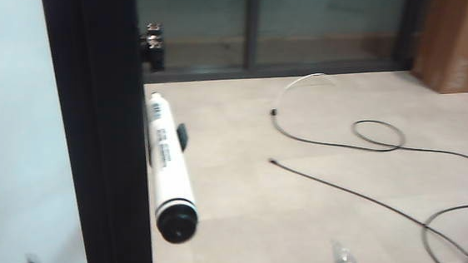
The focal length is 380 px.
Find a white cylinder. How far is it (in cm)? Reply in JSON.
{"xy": [176, 210], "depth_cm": 13.6}
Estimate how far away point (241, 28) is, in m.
2.23
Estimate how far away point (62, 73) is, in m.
0.16
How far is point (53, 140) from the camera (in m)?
0.18
